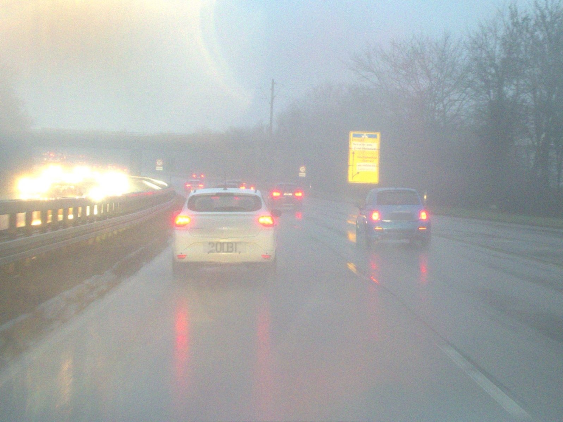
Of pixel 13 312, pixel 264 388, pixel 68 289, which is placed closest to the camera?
pixel 13 312

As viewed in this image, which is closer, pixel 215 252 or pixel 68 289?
pixel 68 289

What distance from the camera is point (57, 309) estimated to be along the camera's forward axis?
1366cm

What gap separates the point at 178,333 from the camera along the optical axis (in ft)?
61.0

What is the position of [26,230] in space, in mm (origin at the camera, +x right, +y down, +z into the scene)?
(-3930, 304, 18611)

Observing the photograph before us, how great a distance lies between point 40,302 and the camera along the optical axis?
14.3 m

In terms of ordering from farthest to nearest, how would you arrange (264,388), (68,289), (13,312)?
(264,388), (68,289), (13,312)

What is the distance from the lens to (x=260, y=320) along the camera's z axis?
60.8ft

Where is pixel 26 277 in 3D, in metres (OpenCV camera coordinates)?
(-3.81, 0.98, 18.00)

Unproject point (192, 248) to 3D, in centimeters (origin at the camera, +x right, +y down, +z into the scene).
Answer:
(-137, 57, 1863)

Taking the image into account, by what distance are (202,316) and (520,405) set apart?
34.0 feet

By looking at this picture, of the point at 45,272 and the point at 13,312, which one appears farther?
the point at 45,272

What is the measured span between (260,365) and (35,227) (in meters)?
4.46

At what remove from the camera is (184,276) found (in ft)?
61.1

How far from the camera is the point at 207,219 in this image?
1868 cm

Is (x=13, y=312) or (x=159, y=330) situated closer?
(x=13, y=312)

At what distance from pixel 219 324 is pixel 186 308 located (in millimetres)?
567

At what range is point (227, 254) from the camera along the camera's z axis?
61.0 feet

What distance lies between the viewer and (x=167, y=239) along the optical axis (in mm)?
18615

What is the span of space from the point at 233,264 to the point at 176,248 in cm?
93

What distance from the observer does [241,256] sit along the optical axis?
18.6 metres

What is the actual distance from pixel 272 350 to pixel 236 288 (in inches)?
44.2

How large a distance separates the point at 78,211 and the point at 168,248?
569cm
